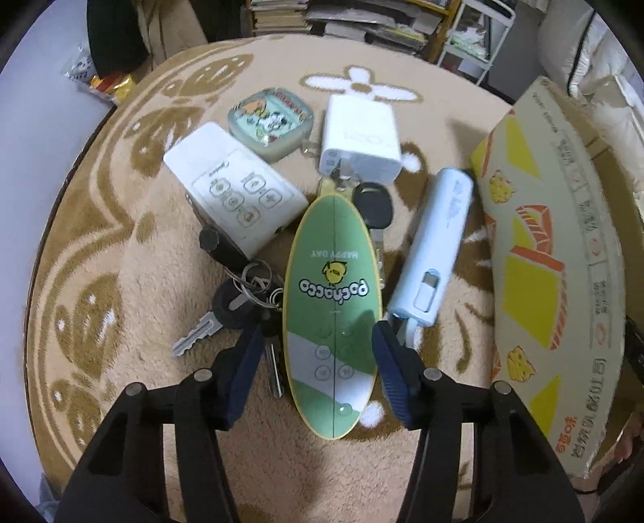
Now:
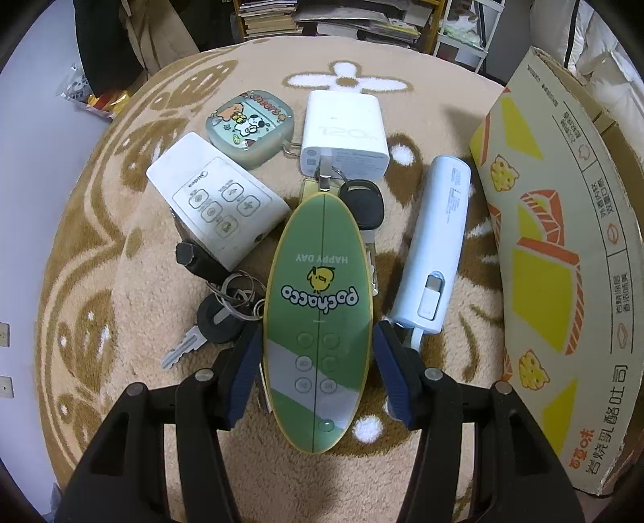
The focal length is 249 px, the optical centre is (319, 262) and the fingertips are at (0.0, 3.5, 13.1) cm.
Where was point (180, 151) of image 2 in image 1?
[199, 140]
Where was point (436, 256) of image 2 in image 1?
[434, 256]
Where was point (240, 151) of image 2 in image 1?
[261, 145]
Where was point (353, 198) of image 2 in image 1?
[366, 199]
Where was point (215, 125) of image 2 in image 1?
[238, 118]
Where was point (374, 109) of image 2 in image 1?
[389, 118]
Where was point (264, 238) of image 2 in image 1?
[282, 231]
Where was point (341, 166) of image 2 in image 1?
[358, 168]
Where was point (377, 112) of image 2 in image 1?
[393, 121]
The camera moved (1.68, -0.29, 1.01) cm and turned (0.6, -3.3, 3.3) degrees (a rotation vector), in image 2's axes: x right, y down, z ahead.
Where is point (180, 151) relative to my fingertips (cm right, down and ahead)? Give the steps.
Same point in image 1: (199, 140)
Lens distortion: too large to triangulate
Depth by eye ~ 14.6 cm
Right of the camera ~ -10.0 cm
Down from the camera ~ -8.0 cm
From the fingertips = (right, down, depth) - fingertips = (-10.0, -8.0, 14.6) - (0.0, 3.5, 13.1) = (-10.0, -11.5, 1.5) cm
Between the fingers? no
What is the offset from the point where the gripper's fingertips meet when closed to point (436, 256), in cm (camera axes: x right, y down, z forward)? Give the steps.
Same point in image 1: (434, 256)
Lens distortion: too large to triangulate
Depth by eye ~ 12.0 cm
Right of the camera ~ 6.1 cm
Down from the camera ~ -0.3 cm
From the fingertips = (right, down, depth) - fingertips = (6.1, -0.3, 12.0) - (0.0, 3.5, 13.1) = (6.1, -3.8, -1.1) cm
Between the fingers? no
